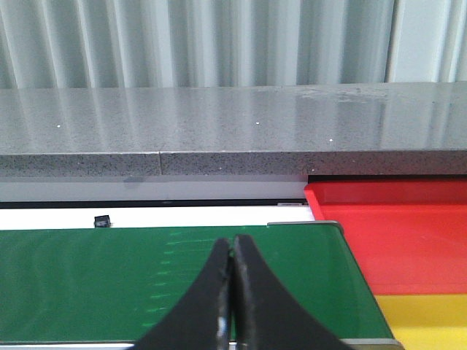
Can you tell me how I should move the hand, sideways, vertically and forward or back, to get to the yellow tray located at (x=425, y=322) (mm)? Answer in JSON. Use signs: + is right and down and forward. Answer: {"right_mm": 172, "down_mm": 177, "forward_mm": 162}
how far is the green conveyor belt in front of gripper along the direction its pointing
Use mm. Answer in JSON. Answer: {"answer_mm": 149}
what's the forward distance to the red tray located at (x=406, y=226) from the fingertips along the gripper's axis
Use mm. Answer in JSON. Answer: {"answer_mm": 334}
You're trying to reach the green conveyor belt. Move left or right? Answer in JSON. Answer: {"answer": "left"}
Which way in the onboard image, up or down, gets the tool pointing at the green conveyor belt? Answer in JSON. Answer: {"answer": "down"}
